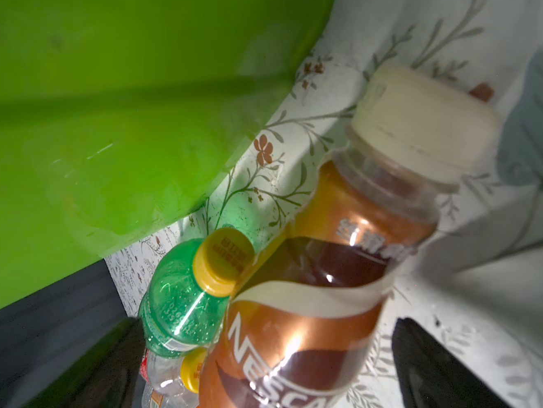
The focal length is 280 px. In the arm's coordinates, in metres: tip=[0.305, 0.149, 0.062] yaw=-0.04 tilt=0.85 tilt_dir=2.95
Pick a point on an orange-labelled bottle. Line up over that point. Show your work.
Orange-labelled bottle: pixel (287, 358)
Where the gripper would land: (265, 333)
Offset right in the image ≈ 0.011 m
Offset up in the image ≈ 0.000 m
Image right, in the arm's axes = (cos(yaw), sin(yaw)) = (cos(-0.04), sin(-0.04)) = (0.999, -0.040)
Image up, in the arm's axes = (-sin(yaw), cos(yaw)) = (0.040, 0.999)
Move = offset right × image right + offset up × image up = 0.011 × (0.999, -0.040) + 0.000 × (0.040, 0.999) = (0.011, 0.000) m
Target = tip + move = (0.305, 0.149) + (0.011, 0.000) = (0.316, 0.149) m
Length of the move = √(0.011² + 0.000²) = 0.011 m
Lined up before moving (within 0.02 m)? 0.011 < 0.02, so yes
